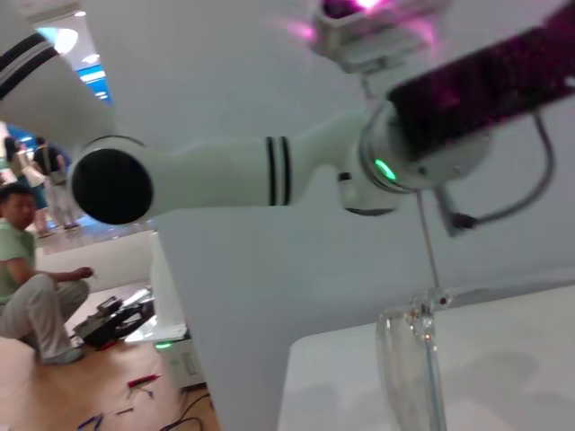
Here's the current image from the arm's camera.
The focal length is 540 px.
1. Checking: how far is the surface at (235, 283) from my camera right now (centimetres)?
84.0 cm
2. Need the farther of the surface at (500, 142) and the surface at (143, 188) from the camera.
the surface at (500, 142)
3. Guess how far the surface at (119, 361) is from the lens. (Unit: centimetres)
290.6 cm
